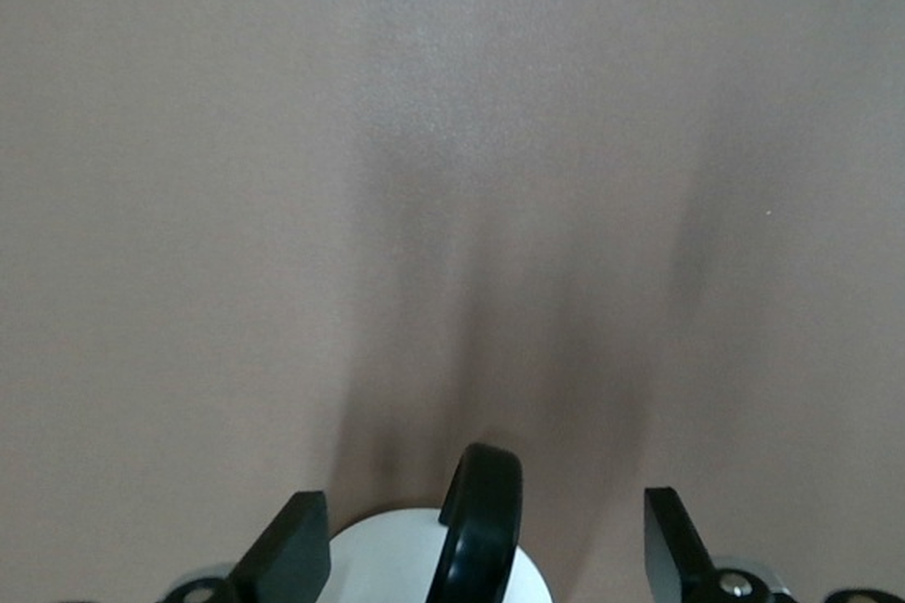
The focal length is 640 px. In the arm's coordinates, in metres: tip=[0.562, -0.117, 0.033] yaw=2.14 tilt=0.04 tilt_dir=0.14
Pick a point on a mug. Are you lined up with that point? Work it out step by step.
Mug: pixel (435, 587)
Spot straight below the gripper: (486, 507)
Gap right in the image ≈ -0.010 m
Gap up in the image ≈ -0.007 m
Image right, in the arm's axes = (cos(yaw), sin(yaw)) = (cos(2.14), sin(2.14)) = (-0.539, 0.842)
Image up, in the arm's axes = (-sin(yaw), cos(yaw)) = (-0.842, -0.539)
Move = gap right × image right + gap up × image up = -0.010 × (-0.539, 0.842) + (-0.007) × (-0.842, -0.539) = (0.011, -0.005) m
Target = tip + move = (0.562, -0.117) + (0.011, -0.005) = (0.573, -0.122) m
Distance to move = √(0.011² + (-0.005)²) = 0.012 m
Lined up (within 0.02 m)? 0.012 < 0.02, so yes
